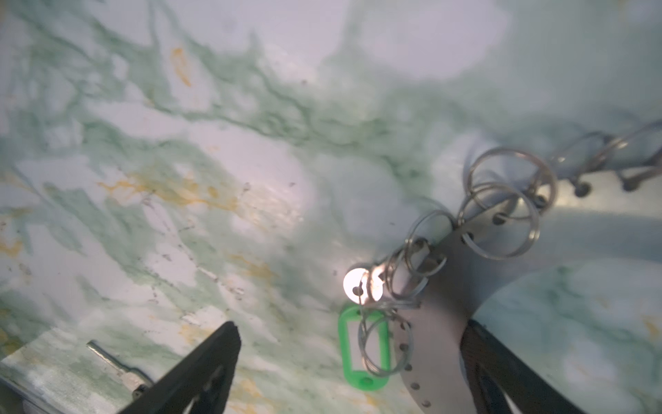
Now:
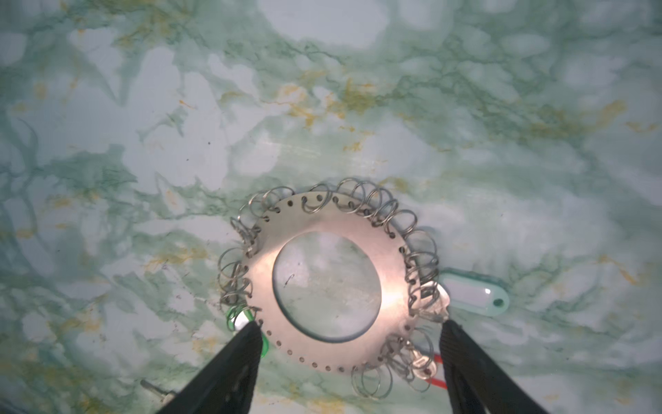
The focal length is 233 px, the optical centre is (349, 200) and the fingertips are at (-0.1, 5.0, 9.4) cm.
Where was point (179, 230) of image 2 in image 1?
[188, 143]
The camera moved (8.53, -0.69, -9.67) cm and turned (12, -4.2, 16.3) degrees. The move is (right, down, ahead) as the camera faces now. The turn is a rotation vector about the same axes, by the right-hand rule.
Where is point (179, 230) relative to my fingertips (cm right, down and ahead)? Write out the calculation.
Match in image 1: (188, 143)
Lens distortion: small
With the camera's turn undone = (188, 143) rotated by (-12, 4.2, -16.3) degrees = (211, 236)
Disparity in x = 211 - 179 = 32 px
Pixels from centre = 211 - 349 = -138 px
Depth = (focal length * move right - pixels from centre * move ahead) / disparity = (233 * 8.53 - (-138) * (-9.67)) / 32 = (1987.49 - 1334.46) / 32 = 653.03 / 32 = 20.4 cm
Right of the camera: about -15.1 cm
Down from the camera: about 2.5 cm
From the fingertips = (right, down, depth) - fingertips = (-15.1, 2.5, 20.4) - (-0.1, 5.0, 9.4) = (-15.0, -2.5, 11.0) cm
Between the fingers? no
